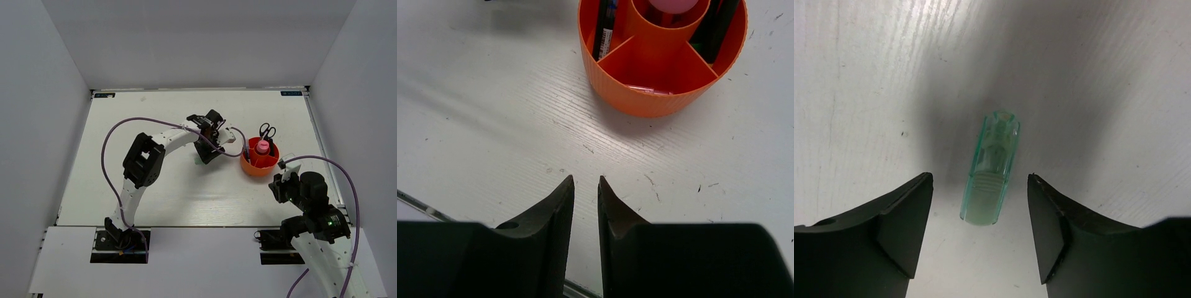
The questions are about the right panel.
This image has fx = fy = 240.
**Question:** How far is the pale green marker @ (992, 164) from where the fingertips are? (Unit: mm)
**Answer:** 13 mm.

